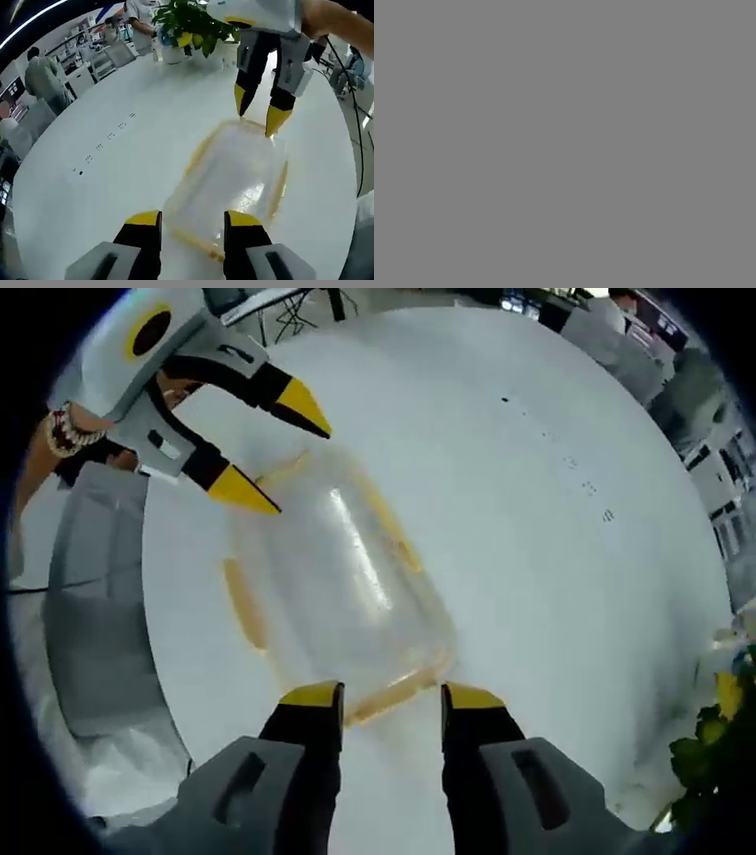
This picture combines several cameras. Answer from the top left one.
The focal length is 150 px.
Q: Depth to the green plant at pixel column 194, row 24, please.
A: Roughly 36.8 centimeters.
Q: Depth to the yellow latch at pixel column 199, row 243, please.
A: Roughly 16.2 centimeters.
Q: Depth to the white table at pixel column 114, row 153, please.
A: Roughly 30.7 centimeters.
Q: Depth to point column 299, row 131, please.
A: Roughly 25.7 centimeters.
